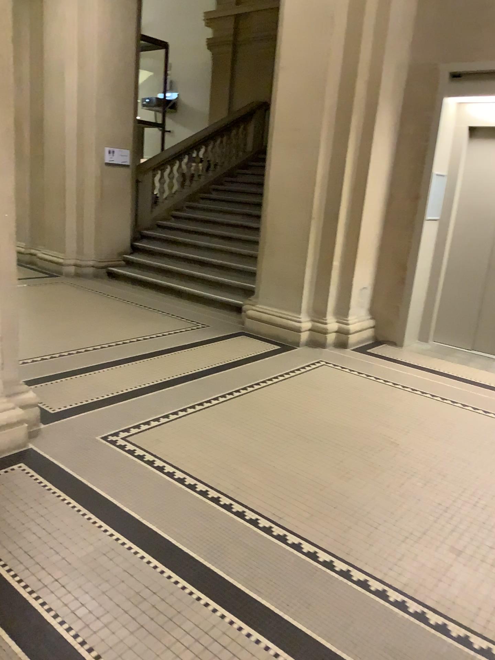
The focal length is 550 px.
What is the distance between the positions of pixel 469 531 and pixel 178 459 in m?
1.50

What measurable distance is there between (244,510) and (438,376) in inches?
109

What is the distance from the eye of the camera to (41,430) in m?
3.14

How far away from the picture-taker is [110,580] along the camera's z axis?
207 centimetres

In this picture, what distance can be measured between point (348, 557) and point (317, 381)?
2.13 m

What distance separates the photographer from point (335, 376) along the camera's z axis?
14.9 ft

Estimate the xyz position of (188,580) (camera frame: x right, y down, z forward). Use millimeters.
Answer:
(-224, 987, 2104)

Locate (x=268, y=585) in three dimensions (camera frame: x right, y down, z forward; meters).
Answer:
(0.08, 1.01, 2.12)

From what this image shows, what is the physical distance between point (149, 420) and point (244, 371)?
1197 millimetres

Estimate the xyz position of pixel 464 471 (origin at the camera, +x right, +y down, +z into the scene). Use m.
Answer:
(1.25, 0.85, 3.14)

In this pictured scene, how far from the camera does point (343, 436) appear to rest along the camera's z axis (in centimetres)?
346

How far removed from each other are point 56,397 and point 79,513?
1345 millimetres

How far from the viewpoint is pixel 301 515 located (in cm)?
258

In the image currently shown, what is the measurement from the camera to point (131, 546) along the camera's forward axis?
2264mm

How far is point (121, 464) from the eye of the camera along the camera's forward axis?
9.50 feet

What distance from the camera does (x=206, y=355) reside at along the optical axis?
4.76 metres

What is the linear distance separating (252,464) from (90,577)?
115 cm

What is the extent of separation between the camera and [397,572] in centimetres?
224
